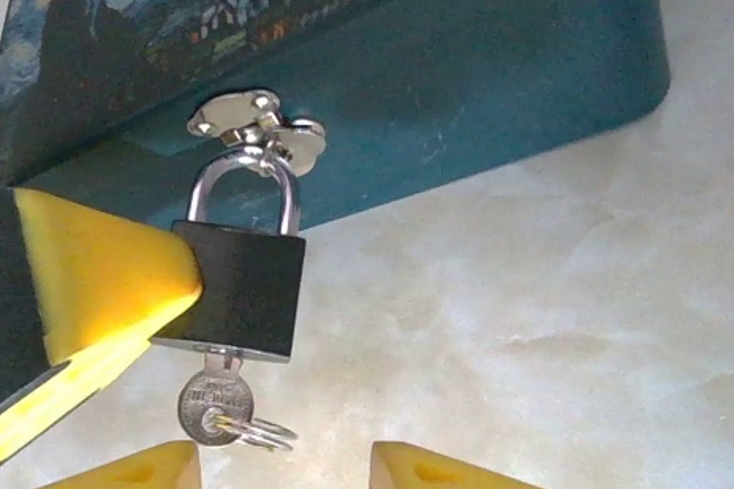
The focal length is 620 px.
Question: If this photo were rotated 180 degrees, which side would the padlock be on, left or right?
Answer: right

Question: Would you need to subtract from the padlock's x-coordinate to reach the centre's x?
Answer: no

